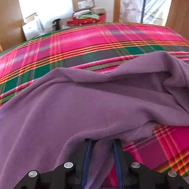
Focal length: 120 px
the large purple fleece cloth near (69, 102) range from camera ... 16 centimeters
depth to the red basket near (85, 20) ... 86 centimeters
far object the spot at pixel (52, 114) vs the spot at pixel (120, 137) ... The spot at pixel (52, 114)
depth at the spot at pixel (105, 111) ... 14 centimeters
